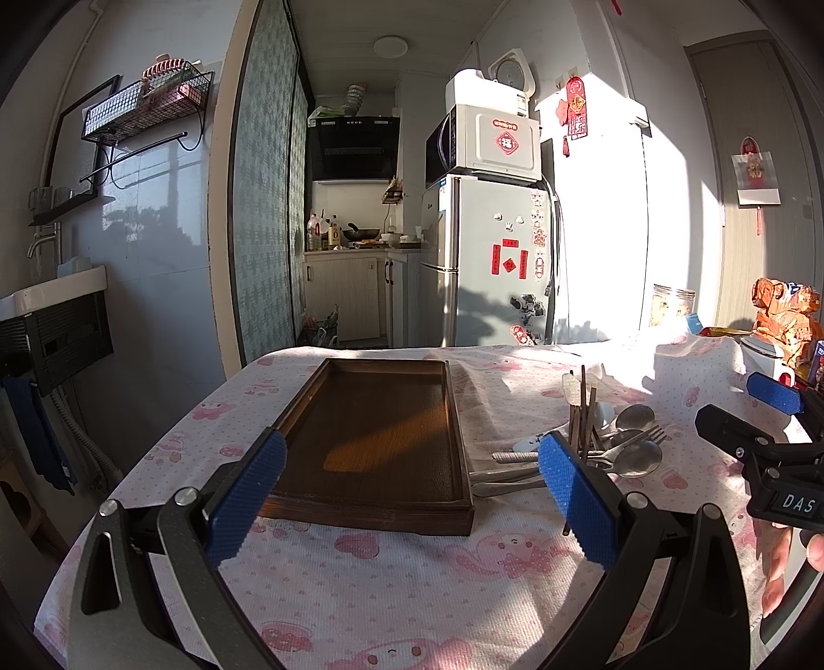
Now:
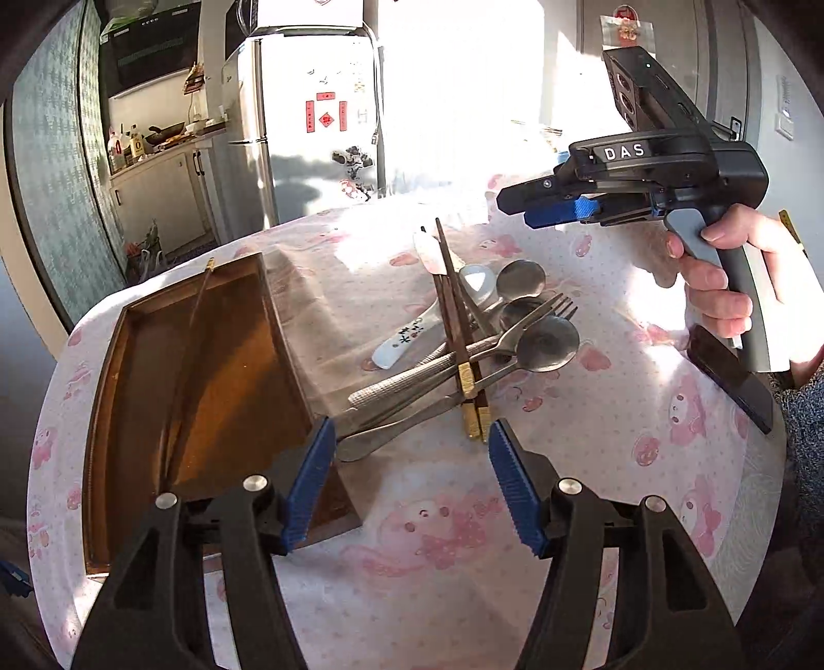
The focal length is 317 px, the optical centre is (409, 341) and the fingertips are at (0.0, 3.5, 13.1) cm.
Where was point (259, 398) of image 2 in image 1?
[427, 447]
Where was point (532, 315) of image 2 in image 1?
[634, 439]
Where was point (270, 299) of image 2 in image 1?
[452, 393]
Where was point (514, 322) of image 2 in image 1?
[619, 443]
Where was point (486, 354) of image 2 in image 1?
[591, 460]
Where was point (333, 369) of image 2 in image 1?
[483, 447]
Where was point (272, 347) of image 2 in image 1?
[446, 422]
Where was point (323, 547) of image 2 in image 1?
[435, 540]
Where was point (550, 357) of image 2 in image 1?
[636, 468]
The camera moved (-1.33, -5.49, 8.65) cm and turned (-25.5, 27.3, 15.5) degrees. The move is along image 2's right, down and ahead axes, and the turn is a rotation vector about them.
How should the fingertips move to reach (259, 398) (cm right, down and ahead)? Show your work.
Match in image 1: (427, 447)
Lens distortion: small
Corrected for the turn = (427, 447) rotated by (25.5, -27.3, -15.5) degrees = (280, 316)
Shift in y = 316 - 398 = -82 px
Pixels from centre = 316 - 341 = -25 px
Depth = (focal length × move down - pixels from centre × move ahead) / shift = (317 × (-5.49) - (-25) × 8.65) / (-82) = (-1740.33 - (-216.25)) / (-82) = -1524.08 / (-82) = 18.6 cm
Right of the camera ≈ -9.7 cm
Down from the camera ≈ 3.6 cm
Offset = (right, down, depth) - fingertips = (-9.7, 3.6, 18.6) - (0.0, 3.5, 13.1) = (-9.7, 0.1, 5.5) cm
Is that point where the fingertips would close? no
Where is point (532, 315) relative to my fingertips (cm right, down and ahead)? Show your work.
Match in image 1: (634, 439)
Lens distortion: too large to triangulate
Depth by eye ≈ 22.7 cm
Right of the camera ≈ 9.4 cm
Down from the camera ≈ -2.0 cm
Offset = (right, down, depth) - fingertips = (9.4, -2.0, 22.7) - (0.0, 3.5, 13.1) = (9.4, -5.5, 9.6) cm
Is that point where the fingertips would close? no
